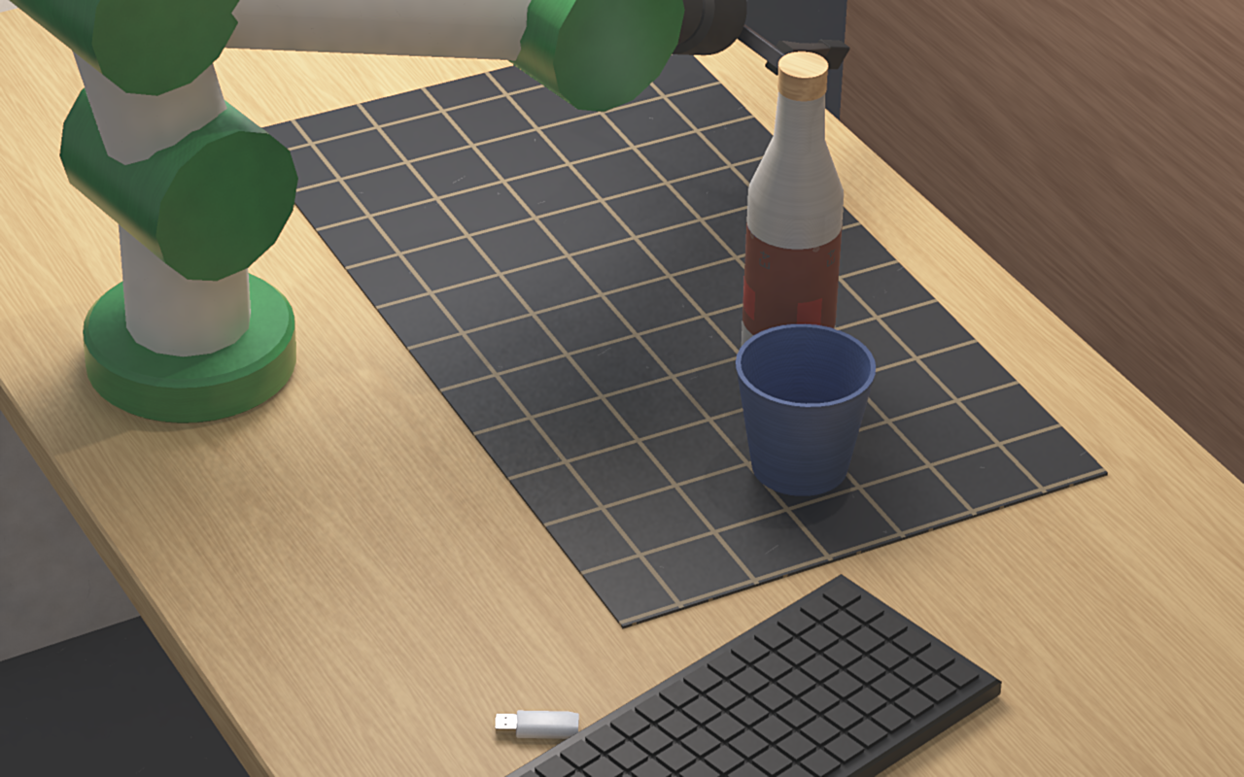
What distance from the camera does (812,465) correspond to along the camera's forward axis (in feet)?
7.086

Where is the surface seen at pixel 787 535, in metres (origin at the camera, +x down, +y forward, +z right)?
(0.090, 2.148, 0.101)

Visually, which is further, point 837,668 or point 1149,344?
point 1149,344

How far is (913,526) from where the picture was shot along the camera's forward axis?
215.7 centimetres

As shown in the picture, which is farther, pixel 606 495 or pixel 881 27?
pixel 881 27

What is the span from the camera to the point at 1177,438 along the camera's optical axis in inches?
88.09

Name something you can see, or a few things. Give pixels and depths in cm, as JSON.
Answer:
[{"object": "USB stick", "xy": [538, 725], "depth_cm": 199.5}, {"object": "bottle", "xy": [794, 210], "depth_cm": 217.8}]

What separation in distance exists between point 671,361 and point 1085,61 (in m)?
0.635

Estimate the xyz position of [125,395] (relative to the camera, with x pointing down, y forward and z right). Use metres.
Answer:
(0.005, 2.226, -0.314)

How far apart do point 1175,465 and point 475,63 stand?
657mm

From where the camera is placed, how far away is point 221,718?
202.7cm

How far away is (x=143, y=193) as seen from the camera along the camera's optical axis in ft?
7.000

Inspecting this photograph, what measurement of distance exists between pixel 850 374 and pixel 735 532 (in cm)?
12.7

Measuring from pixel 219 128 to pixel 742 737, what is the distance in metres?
0.498

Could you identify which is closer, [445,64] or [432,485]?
[432,485]

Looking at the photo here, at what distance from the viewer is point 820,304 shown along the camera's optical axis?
222.6 cm

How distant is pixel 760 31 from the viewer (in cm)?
384.1

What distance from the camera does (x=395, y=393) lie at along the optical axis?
2261 mm
